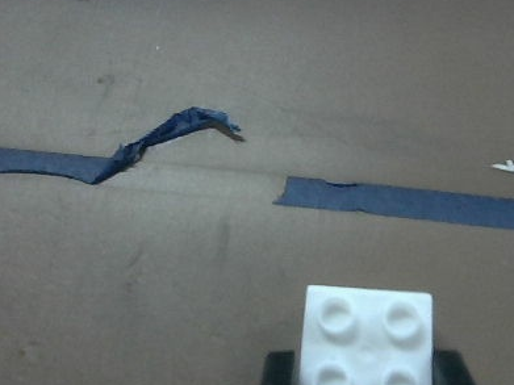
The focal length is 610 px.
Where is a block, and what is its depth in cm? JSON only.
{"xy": [368, 339], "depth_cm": 14.4}
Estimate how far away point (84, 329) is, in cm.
17.1
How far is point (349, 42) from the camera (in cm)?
21.4
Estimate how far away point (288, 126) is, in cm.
20.0
